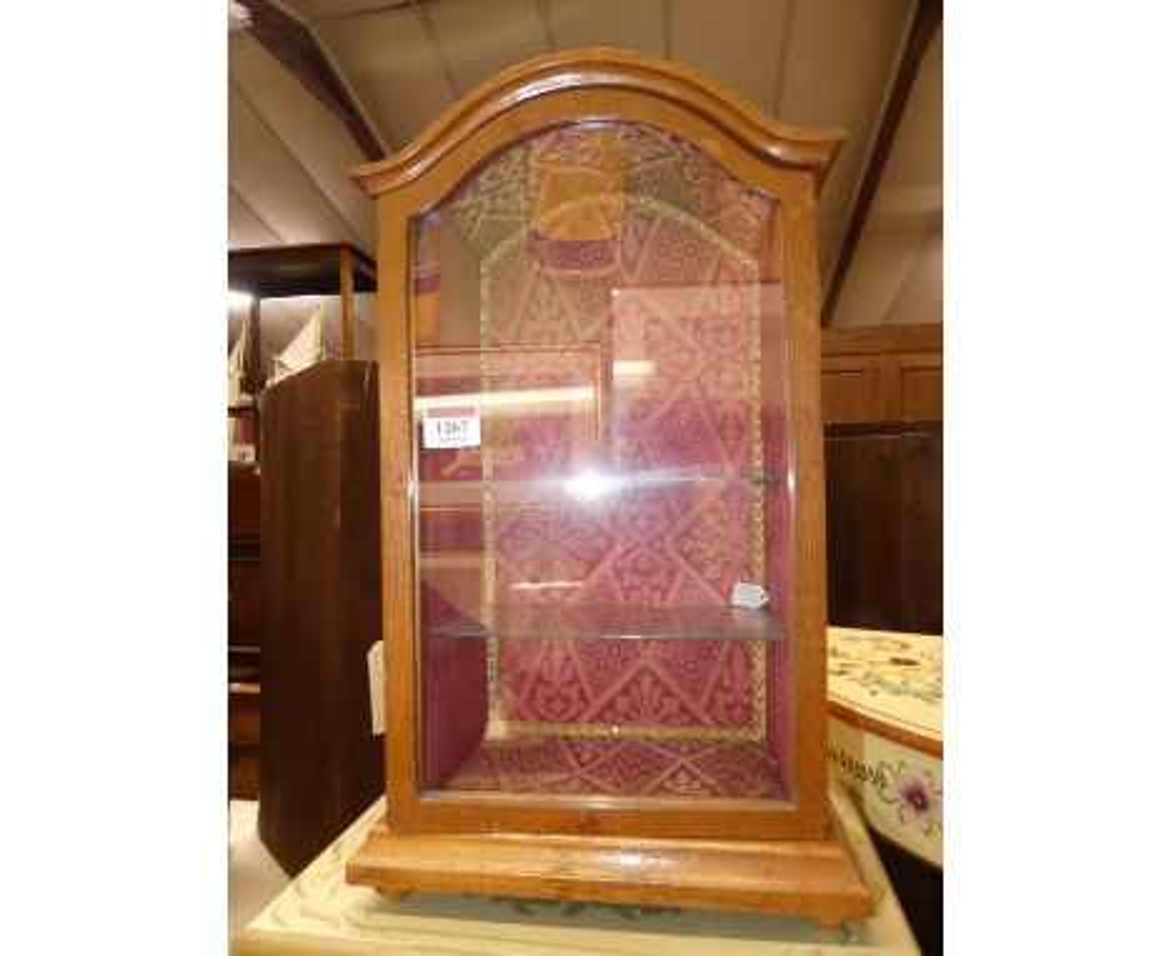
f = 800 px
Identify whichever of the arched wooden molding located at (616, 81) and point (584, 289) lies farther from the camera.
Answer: point (584, 289)
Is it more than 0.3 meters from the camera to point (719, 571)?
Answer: Yep
